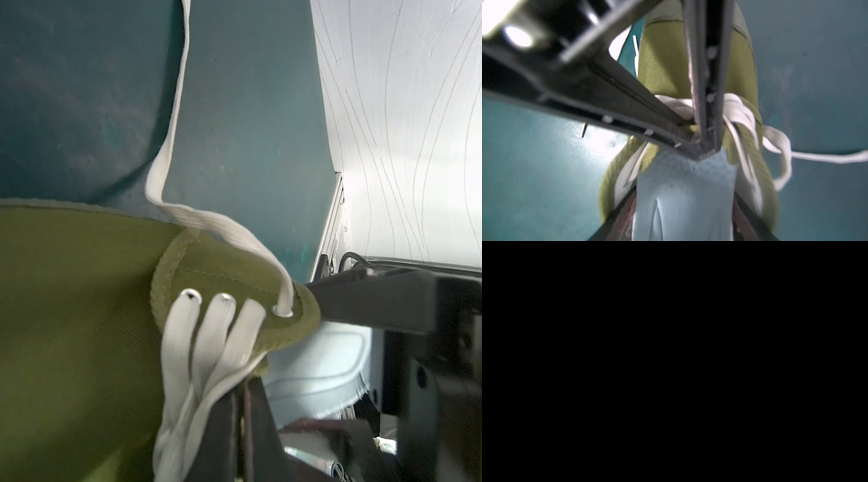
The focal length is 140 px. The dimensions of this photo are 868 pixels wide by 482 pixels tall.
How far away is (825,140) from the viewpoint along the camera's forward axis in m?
0.15

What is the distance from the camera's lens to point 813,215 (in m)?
0.16

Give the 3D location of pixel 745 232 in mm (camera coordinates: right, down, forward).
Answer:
(35, 54, 69)

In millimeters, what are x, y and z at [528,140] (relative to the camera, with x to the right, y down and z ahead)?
(-174, 24, 159)

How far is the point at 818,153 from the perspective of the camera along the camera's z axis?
15.5cm

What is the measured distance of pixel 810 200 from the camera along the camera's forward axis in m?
0.16

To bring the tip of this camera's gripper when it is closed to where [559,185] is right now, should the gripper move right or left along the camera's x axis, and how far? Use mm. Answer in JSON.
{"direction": "left", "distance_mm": 144}

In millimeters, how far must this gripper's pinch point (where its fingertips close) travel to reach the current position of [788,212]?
151

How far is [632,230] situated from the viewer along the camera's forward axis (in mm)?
77

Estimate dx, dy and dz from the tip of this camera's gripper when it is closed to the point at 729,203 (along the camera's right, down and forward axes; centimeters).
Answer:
(2.6, -0.4, -1.3)

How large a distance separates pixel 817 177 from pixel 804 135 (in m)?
0.05

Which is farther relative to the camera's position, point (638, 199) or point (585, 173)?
point (585, 173)

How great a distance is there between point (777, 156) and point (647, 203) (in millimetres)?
154

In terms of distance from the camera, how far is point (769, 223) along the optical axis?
2.43 inches

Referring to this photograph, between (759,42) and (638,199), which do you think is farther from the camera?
(759,42)

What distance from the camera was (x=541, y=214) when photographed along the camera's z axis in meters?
0.16

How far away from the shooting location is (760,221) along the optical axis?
0.07 m

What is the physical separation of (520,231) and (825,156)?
14.56 inches

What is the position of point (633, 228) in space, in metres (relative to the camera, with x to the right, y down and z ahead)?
(-0.025, 0.059, 0.077)

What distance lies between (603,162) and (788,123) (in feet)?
0.71

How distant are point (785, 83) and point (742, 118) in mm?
130

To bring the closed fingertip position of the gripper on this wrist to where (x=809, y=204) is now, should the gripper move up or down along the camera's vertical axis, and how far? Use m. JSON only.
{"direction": "down", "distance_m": 0.042}

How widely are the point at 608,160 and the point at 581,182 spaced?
0.136ft

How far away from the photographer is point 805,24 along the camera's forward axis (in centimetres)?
14.9
